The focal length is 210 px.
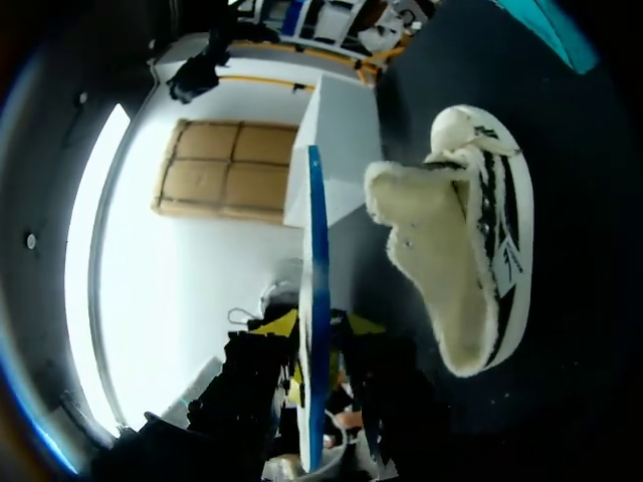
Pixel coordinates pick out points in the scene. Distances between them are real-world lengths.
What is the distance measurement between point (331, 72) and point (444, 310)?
7.163 ft

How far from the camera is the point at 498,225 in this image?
10.8 centimetres

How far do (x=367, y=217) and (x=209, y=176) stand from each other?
4.412 ft

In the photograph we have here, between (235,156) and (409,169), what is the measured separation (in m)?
1.580

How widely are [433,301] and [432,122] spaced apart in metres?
0.250

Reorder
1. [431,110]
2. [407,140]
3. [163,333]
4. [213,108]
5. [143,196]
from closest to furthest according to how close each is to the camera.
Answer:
[431,110]
[407,140]
[163,333]
[143,196]
[213,108]

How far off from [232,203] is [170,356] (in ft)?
4.318

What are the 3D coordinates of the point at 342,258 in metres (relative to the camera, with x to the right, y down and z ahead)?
(0.051, 0.054, 0.553)

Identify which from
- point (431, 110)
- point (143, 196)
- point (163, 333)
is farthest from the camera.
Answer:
point (143, 196)

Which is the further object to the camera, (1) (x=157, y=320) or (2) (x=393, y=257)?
(1) (x=157, y=320)

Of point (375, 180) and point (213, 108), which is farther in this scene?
point (213, 108)

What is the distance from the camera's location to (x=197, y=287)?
4.349 ft

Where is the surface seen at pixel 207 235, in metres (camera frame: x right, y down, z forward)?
(-0.845, -0.018, 1.403)

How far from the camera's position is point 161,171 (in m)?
1.241

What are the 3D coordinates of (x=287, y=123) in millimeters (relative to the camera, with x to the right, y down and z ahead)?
(-284, -937, 1541)

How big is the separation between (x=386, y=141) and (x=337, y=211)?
0.212 meters

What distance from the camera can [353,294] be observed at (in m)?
0.467

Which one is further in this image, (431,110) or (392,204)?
(431,110)

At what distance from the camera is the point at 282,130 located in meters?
1.514

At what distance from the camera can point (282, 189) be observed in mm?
1443

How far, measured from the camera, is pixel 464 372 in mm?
117

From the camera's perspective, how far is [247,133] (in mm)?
1453

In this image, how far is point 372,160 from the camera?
383 mm
